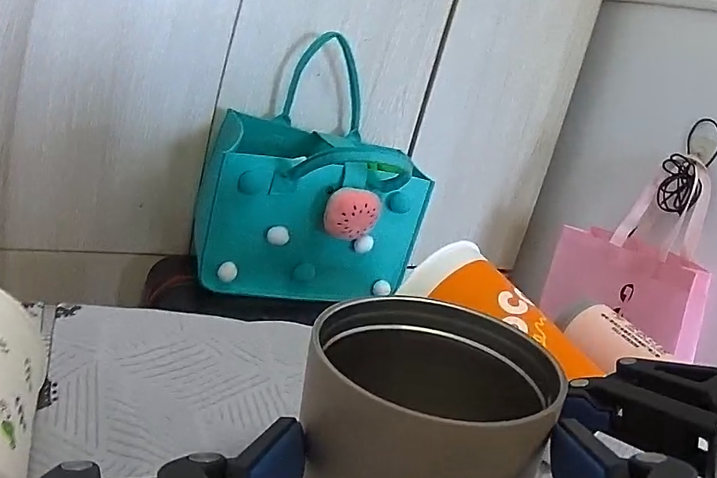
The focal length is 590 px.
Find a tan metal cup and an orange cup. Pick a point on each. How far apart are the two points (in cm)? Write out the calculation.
Tan metal cup: pixel (408, 450), depth ~ 12.9 cm
Orange cup: pixel (456, 273), depth ~ 35.1 cm
Offset in the image plane ~ 5.3 cm
Depth offset = 35.1 - 12.9 = 22.2 cm
Total distance = sqrt(offset in the image plane**2 + depth offset**2) = sqrt(5.3**2 + 22.2**2) = 22.8 cm
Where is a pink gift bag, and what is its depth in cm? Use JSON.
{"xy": [640, 270], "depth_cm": 93.8}
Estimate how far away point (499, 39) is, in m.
0.997
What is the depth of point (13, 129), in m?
0.633
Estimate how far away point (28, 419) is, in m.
0.181
